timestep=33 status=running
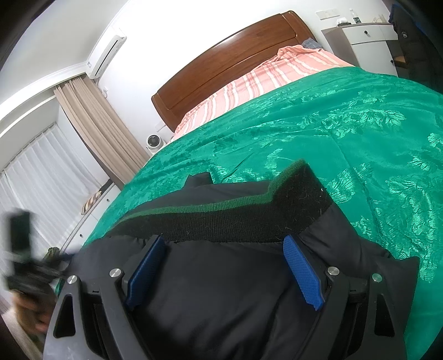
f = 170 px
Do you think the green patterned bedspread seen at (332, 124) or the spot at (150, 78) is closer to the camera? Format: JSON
{"result": "green patterned bedspread seen at (332, 124)"}
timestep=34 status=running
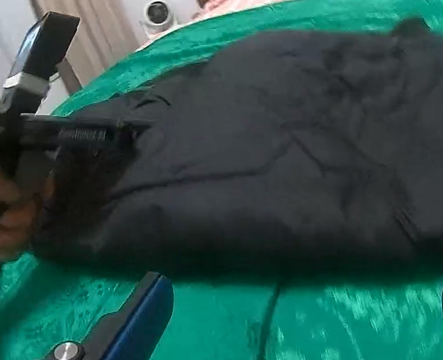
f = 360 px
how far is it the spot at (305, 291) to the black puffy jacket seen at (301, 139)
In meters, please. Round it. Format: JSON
{"result_m": 0.1}
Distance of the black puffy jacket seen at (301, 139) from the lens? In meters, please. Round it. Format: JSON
{"result_m": 0.2}
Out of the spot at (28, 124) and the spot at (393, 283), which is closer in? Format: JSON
{"result": "spot at (393, 283)"}
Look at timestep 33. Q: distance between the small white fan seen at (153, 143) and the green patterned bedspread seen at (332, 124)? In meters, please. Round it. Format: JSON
{"result_m": 2.3}
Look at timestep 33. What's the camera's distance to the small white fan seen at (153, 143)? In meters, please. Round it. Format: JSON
{"result_m": 2.1}
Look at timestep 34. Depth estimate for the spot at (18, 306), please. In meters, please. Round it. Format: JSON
{"result_m": 0.3}
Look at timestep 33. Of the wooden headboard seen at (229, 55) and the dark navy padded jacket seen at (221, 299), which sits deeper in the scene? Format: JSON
{"result": "wooden headboard"}
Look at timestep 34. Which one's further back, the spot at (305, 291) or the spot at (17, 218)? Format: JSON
{"result": "spot at (17, 218)"}
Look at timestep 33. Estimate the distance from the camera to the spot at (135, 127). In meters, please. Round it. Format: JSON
{"result_m": 2.3}
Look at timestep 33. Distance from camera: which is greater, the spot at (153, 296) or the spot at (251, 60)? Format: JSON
{"result": "spot at (251, 60)"}
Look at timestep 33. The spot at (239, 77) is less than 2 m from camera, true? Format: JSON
{"result": true}
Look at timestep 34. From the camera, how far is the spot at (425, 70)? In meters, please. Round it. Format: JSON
{"result_m": 0.2}
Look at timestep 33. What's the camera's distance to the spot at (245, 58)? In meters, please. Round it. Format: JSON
{"result_m": 1.2}
